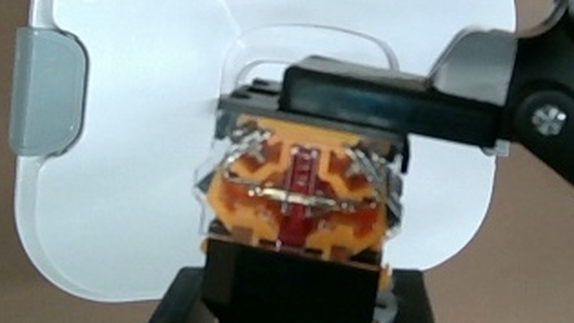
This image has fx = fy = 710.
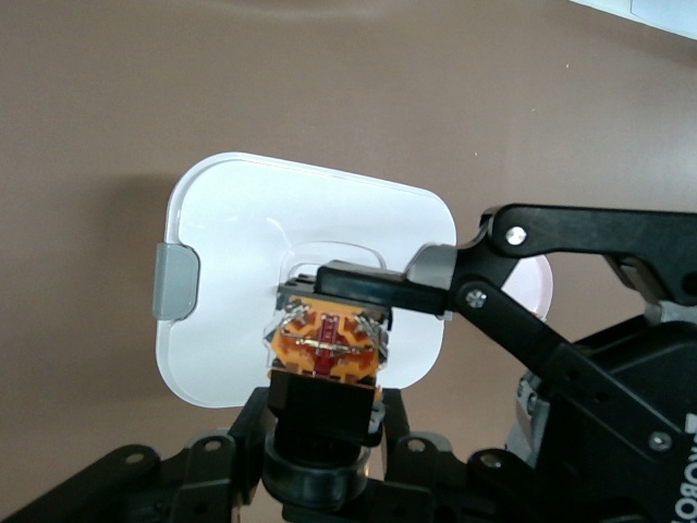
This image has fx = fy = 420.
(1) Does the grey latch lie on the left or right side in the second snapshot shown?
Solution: Left
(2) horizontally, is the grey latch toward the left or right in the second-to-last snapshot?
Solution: Left
